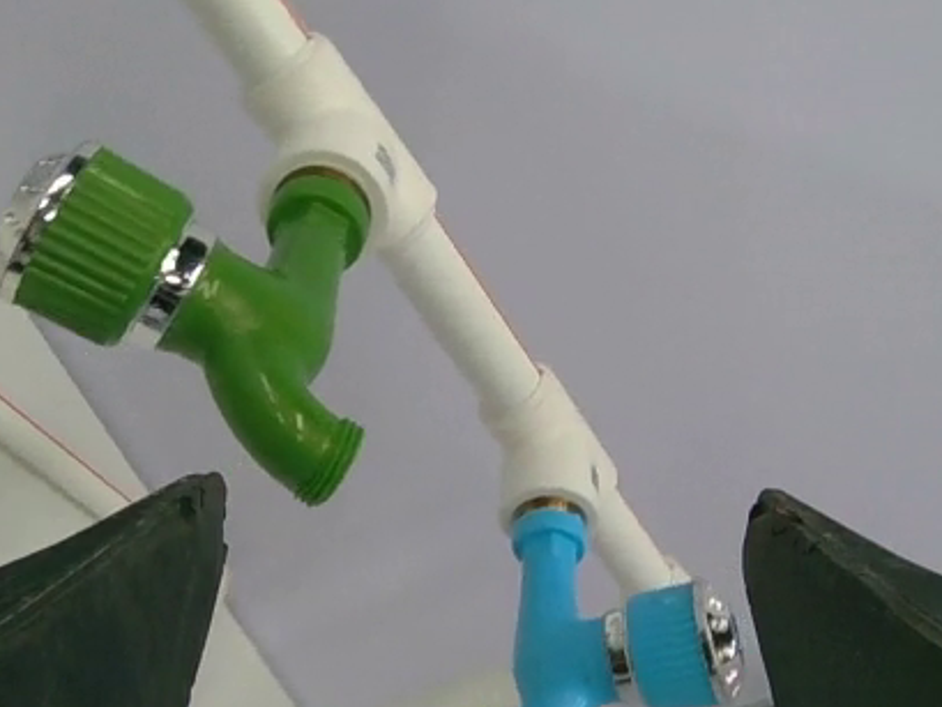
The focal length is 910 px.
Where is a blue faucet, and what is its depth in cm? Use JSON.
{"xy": [671, 645], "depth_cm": 26.7}
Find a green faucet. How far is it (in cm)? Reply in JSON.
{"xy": [100, 252], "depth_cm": 17.7}
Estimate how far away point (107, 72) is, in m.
0.613
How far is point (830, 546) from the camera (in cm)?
11.1
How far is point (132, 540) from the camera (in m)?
0.112
